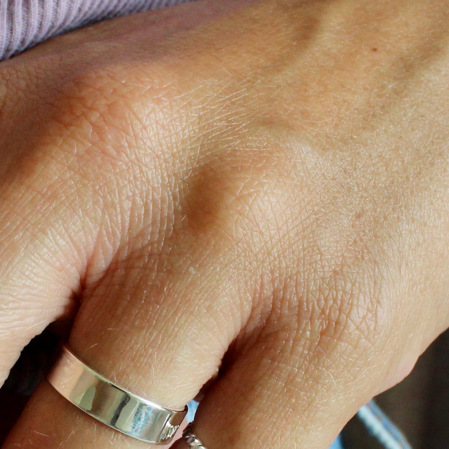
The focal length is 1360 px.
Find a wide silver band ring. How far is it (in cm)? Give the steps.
Pixel: (114, 402)
Edge pixels: (51, 369), (174, 434)
Size in pixels = sqrt((174 - 51)^2 + (434 - 369)^2) = 139 px
True size ≈ 1.9 cm
Depth = focal length * true size / size in pixels = 1360 * 1.9 / 139 = 18.6 cm
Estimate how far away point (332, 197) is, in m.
0.19
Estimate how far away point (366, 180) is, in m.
0.19
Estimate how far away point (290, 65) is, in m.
0.20
